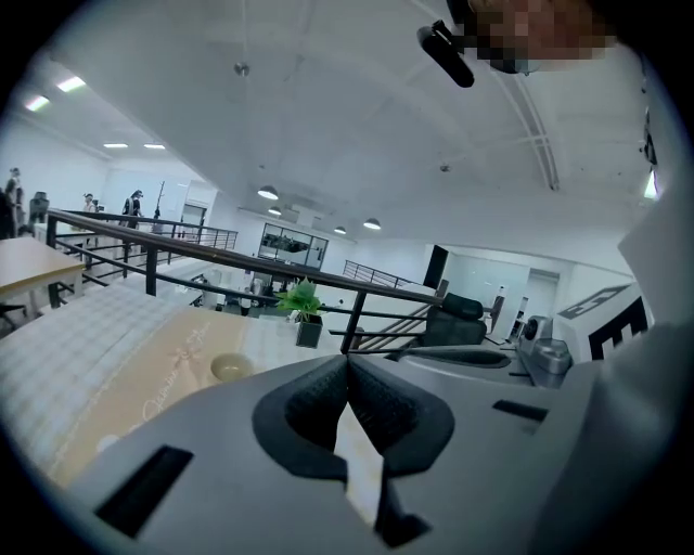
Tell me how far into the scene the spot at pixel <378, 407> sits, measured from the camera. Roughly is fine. I'd say 3 inches.
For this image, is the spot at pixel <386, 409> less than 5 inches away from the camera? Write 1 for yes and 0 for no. 1
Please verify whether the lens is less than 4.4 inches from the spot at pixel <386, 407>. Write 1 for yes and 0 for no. 1
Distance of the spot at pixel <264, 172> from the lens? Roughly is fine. About 151 inches from the camera.
